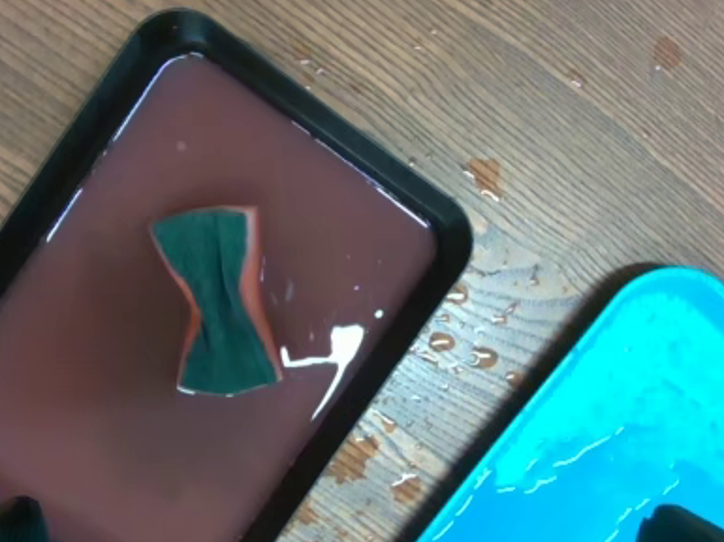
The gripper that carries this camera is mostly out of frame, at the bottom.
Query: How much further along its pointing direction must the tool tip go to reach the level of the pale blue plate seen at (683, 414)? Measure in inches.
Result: 9.2 in
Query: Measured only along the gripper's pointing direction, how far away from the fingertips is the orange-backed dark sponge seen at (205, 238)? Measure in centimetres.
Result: 20.7 cm
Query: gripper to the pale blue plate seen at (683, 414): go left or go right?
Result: right
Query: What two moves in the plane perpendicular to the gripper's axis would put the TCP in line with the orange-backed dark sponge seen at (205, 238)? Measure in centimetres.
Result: 6.5 cm left, 2.2 cm down
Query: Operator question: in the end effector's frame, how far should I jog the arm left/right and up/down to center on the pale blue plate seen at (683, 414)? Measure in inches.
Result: 8.1 in right, 5.6 in down
